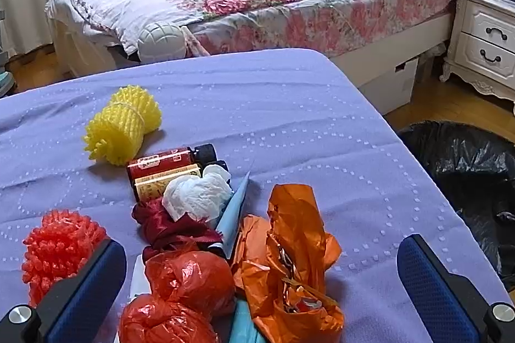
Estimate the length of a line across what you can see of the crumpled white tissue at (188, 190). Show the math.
True size: about 4.1 cm
Endpoints: (166, 186), (230, 199)
Size in pixels = sqrt((230 - 166)^2 + (199 - 186)^2) = 65 px
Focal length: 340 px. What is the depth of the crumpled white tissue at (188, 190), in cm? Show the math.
Depth = focal length * true size / size in pixels = 340 * 4.1 / 65 = 21.4 cm
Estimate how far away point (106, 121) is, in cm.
25.5
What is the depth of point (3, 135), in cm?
32.6
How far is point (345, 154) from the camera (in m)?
0.28
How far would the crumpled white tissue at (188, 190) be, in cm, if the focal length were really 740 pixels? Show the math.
Depth = focal length * true size / size in pixels = 740 * 4.1 / 65 = 46.7 cm
